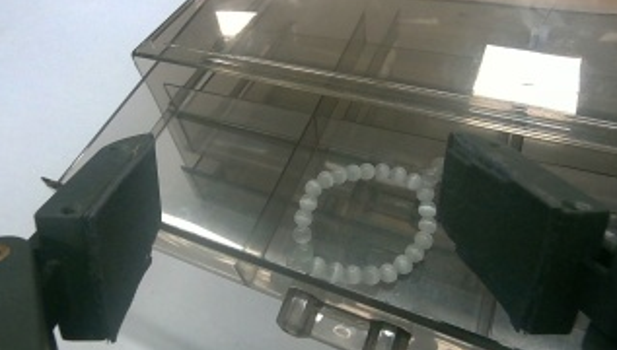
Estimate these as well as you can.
Quick one: depth of the drawer handle at 341,327?
(A) 6.5 centimeters
(B) 11.8 centimeters
=> B
what depth is the surface at 471,247 at
(A) 5.9 centimeters
(B) 9.2 centimeters
=> B
What depth would a depth sensor at the camera report for the surface at 135,80?
(A) 11.2 centimeters
(B) 32.7 centimeters
(C) 19.1 centimeters
=> B
How far does the surface at 16,88 lie from the point of view of this shot?
(A) 19.4 centimeters
(B) 58.5 centimeters
(C) 33.7 centimeters
=> C
